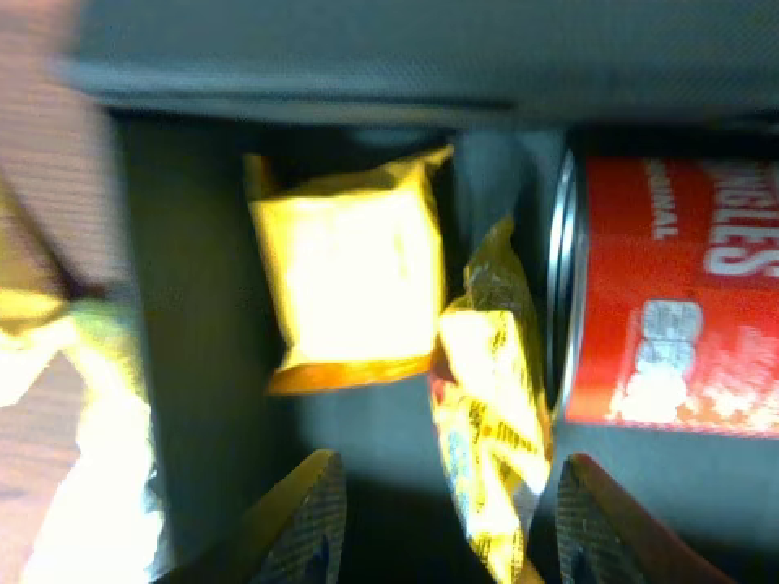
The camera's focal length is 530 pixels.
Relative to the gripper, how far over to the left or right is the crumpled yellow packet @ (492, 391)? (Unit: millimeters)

13mm to the right

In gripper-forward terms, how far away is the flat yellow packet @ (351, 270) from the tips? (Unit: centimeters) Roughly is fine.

about 6cm

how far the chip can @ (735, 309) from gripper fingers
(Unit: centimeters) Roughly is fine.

about 6cm

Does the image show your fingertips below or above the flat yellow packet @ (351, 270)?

below

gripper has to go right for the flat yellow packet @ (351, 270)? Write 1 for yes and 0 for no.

0

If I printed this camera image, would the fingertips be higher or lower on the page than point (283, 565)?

higher

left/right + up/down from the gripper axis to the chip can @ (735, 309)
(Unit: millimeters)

56mm to the right, then 26mm up

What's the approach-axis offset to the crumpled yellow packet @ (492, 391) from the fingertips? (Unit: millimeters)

about 44mm

